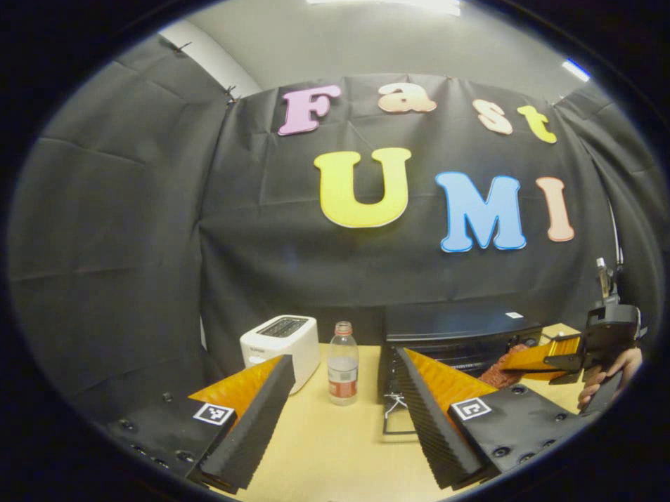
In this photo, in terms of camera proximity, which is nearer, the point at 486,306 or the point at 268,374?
the point at 268,374

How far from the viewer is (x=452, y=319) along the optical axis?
16.85 inches

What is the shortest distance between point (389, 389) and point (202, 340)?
2.810 ft

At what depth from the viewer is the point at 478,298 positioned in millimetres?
669

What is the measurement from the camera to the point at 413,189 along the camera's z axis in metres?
0.731

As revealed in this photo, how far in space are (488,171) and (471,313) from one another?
638mm

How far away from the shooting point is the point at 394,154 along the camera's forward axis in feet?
2.461

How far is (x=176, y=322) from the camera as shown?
621mm

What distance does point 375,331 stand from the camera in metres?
0.735

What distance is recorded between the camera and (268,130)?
2.895 ft

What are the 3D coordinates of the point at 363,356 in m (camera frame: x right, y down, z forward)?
(0.092, 0.386, 0.649)

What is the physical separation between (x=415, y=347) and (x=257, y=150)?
3.285ft

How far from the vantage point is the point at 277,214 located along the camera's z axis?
2.612 ft

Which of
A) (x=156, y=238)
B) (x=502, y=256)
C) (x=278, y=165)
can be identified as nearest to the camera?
(x=156, y=238)

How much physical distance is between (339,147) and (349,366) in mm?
833

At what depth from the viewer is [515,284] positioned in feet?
2.085

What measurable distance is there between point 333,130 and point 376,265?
0.656 meters

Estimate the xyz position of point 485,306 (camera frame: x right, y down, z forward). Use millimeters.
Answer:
(395, 164, 479)

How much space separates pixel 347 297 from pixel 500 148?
962mm

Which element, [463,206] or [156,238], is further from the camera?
[463,206]

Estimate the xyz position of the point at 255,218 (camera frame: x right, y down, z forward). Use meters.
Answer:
(-0.301, -0.140, 0.806)

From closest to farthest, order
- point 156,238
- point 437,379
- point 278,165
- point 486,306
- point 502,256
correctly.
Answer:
point 437,379
point 486,306
point 156,238
point 502,256
point 278,165

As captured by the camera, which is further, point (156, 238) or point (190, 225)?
point (190, 225)
